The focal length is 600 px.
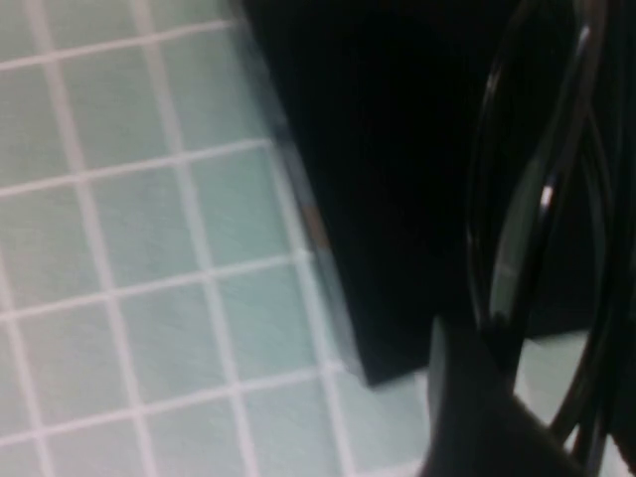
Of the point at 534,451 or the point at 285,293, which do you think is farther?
the point at 285,293

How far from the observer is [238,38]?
24.6 cm

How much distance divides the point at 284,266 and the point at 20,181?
11.0 centimetres

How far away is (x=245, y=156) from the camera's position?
0.813 feet

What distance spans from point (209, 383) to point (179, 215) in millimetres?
70

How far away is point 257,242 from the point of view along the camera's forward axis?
249 millimetres

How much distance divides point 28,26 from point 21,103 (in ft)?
0.100

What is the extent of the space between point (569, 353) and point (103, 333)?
0.645ft

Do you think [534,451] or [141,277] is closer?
[534,451]

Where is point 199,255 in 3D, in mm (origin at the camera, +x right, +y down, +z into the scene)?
(-48, 2, 248)

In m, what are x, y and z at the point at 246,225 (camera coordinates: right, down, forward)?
(-0.028, -0.011, 0.249)

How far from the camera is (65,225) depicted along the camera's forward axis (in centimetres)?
24.2

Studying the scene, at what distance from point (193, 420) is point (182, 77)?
14.0 cm

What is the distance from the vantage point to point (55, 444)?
0.245 metres

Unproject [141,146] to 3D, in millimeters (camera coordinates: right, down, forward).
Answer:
(-70, -42, 244)

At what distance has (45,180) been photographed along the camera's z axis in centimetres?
24.1

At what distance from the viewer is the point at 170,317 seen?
0.247 metres

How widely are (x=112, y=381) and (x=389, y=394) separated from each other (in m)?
0.114

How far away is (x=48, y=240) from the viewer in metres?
0.242

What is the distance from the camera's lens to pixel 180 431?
249mm

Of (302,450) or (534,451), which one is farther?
(302,450)
